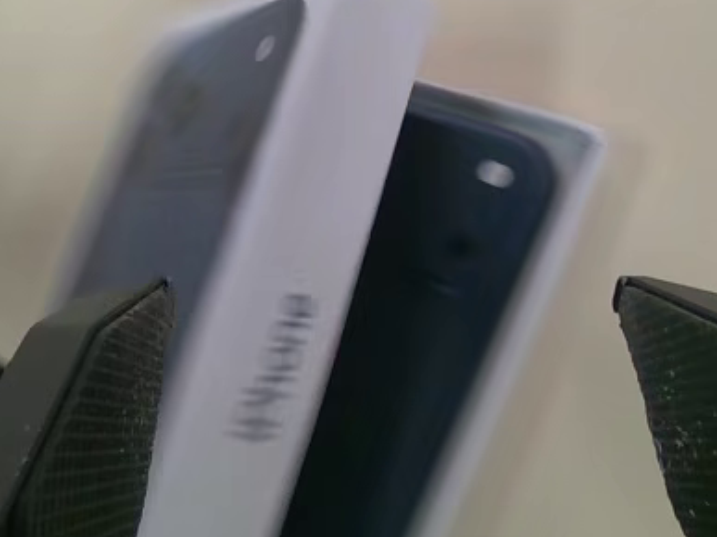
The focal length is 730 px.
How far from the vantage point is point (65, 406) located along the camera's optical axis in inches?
2.55

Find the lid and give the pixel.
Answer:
[278, 332]

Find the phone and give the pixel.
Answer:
(441,332)

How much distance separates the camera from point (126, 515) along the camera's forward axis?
80 millimetres

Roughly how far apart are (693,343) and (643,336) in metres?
0.012

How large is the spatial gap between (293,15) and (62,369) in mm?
85

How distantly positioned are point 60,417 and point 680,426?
0.068m

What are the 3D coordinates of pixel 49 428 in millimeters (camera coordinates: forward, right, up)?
(62, -27, -14)

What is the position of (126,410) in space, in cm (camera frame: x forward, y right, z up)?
(8.0, -2.6, -1.6)

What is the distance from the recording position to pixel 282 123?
0.395 feet

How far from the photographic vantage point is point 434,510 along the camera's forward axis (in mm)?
139

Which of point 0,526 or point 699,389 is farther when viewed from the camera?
point 699,389

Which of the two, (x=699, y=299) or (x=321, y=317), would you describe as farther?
(x=321, y=317)

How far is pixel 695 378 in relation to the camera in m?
0.084

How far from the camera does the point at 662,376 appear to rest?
9.1 cm

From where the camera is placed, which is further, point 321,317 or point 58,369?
point 321,317

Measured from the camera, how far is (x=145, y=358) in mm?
88

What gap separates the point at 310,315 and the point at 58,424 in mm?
63

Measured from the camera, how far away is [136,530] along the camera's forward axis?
0.085 metres
